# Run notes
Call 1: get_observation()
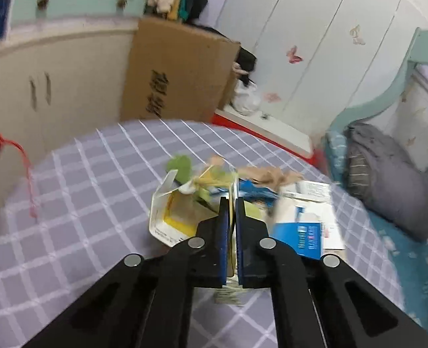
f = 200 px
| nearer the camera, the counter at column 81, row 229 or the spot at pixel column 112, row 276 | spot at pixel column 112, row 276 |
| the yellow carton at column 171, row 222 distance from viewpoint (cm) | 17 |
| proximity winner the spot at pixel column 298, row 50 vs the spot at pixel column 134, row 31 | spot at pixel column 134, row 31 |
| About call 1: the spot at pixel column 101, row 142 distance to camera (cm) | 25 |
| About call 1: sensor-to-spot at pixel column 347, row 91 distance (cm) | 113 |
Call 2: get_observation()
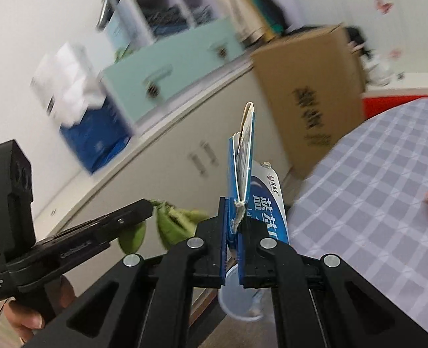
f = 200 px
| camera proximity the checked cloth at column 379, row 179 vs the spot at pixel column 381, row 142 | checked cloth at column 379, row 179 |
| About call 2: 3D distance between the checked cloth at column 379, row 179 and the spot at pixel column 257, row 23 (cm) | 105 |
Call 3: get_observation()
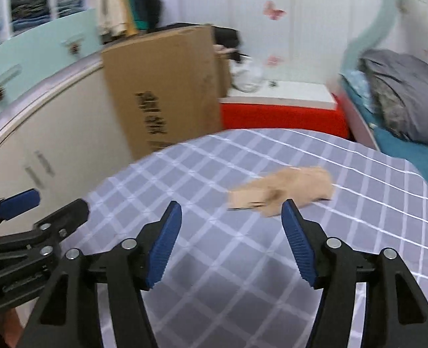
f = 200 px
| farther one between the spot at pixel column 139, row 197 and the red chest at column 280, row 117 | red chest at column 280, row 117 |
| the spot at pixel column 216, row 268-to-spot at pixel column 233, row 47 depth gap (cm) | 86 |
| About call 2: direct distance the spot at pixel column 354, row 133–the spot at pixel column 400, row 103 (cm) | 99 |
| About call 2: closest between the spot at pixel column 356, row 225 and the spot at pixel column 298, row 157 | spot at pixel column 356, row 225 |
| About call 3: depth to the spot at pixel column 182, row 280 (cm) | 16 |
